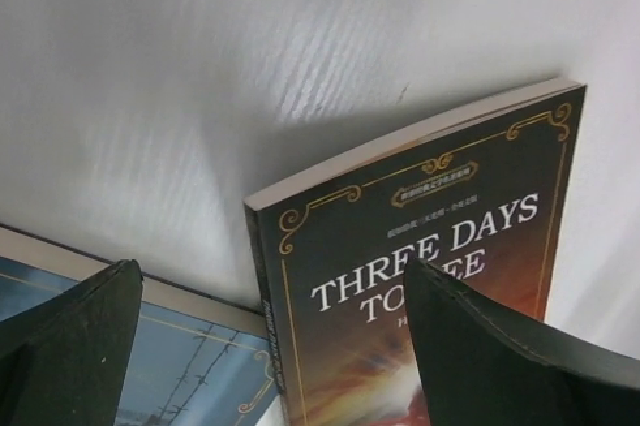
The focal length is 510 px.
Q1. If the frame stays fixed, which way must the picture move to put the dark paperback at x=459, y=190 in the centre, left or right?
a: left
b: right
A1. a

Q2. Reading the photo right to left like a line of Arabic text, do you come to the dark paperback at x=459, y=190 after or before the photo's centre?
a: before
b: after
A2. a

